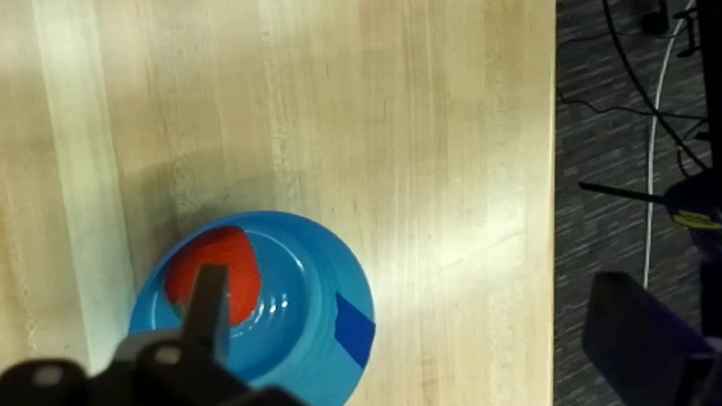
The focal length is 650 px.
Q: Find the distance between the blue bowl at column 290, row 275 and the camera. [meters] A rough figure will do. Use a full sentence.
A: The camera sees the blue bowl at column 290, row 275 at a depth of 0.35 m.
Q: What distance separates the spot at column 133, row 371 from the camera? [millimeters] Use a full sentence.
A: The spot at column 133, row 371 appears at a camera distance of 106 mm.
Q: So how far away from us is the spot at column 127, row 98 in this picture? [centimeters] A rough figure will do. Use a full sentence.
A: The z-distance from the camera to the spot at column 127, row 98 is 30 cm.
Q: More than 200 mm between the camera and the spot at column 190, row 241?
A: yep
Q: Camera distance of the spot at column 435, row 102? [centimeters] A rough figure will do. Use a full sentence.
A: The camera sees the spot at column 435, row 102 at a depth of 38 cm.
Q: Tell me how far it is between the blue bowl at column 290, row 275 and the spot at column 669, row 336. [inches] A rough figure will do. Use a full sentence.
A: In the real scene, the blue bowl at column 290, row 275 and the spot at column 669, row 336 are separated by 9 in, point to point.
